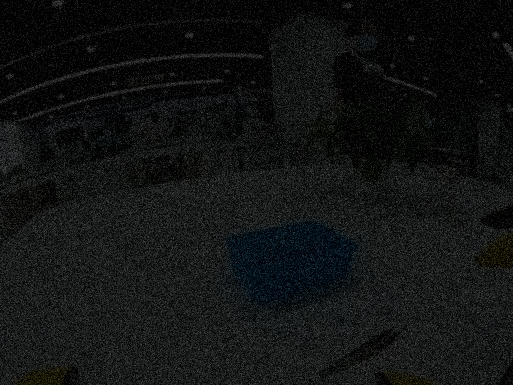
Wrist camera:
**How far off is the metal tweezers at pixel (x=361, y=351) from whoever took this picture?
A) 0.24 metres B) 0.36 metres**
A

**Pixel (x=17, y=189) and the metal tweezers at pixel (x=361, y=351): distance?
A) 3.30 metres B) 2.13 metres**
A

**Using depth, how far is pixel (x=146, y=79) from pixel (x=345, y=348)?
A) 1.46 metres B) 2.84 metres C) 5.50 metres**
C

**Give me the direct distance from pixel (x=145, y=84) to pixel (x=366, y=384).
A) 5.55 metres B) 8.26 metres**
A

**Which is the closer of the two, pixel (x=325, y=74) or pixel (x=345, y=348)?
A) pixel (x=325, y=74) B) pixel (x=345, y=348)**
B

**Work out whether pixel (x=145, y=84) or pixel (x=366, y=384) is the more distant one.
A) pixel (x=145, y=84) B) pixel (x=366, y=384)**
A

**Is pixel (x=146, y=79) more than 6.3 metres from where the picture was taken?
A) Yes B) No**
B

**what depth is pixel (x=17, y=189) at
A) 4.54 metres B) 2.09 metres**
B

